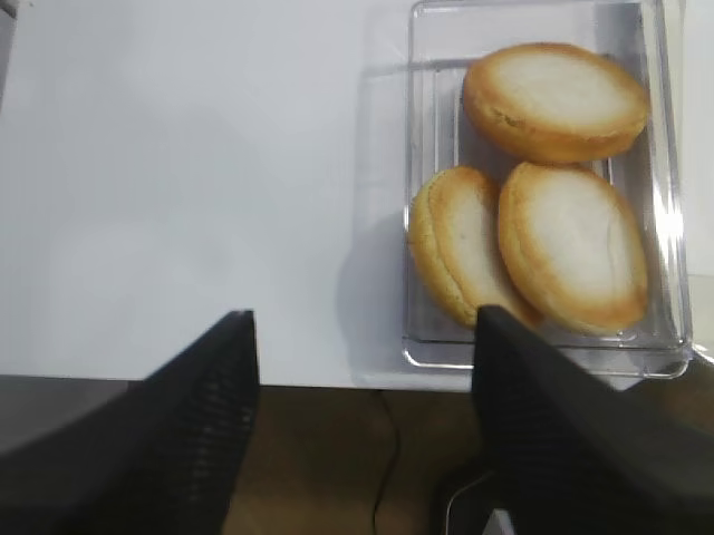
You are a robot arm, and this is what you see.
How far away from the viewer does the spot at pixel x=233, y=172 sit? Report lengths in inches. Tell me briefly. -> Looks like 14.1 inches.
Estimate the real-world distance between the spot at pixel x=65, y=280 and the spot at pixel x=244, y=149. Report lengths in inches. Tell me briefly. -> Estimated: 5.7 inches.
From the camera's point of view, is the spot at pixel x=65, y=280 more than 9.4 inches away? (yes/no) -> Yes
